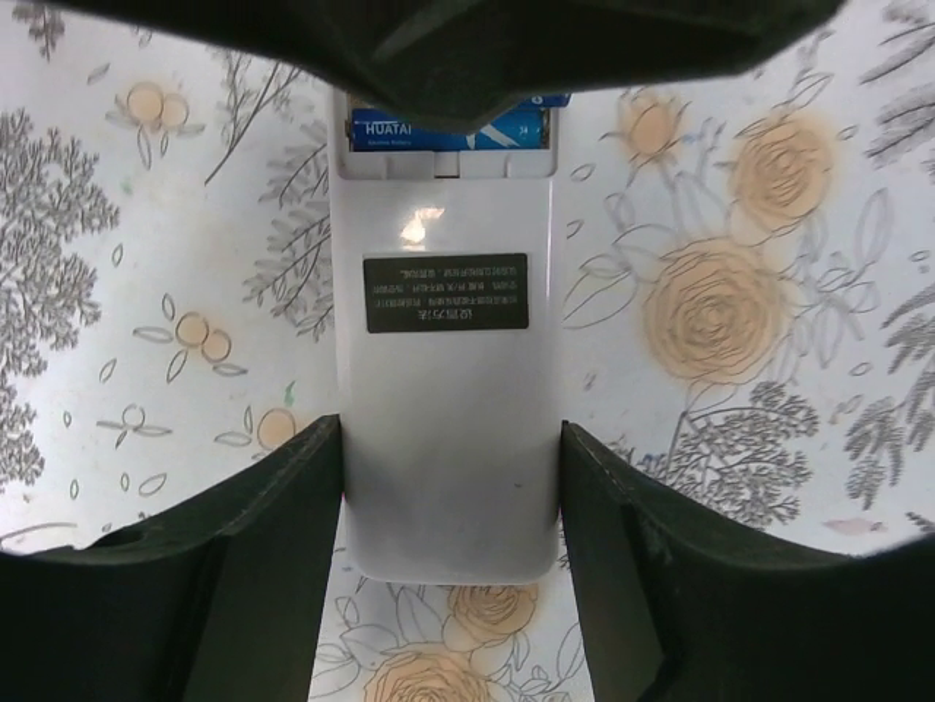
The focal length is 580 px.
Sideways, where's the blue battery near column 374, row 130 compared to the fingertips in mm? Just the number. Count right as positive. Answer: -16
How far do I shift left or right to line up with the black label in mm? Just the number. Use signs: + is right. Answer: -7
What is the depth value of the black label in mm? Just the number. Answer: 128
